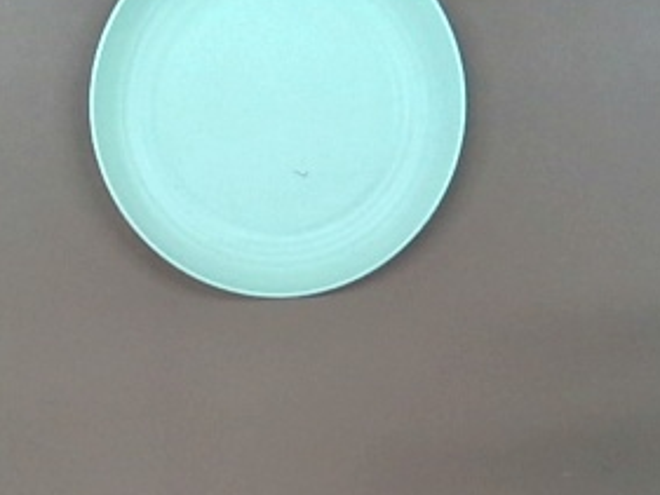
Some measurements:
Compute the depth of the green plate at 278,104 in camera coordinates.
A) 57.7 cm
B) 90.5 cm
A)
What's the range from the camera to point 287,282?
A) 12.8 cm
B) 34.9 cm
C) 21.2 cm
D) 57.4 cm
D)
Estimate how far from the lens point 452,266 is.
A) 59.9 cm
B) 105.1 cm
A)
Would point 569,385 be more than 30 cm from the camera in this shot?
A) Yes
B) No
A)
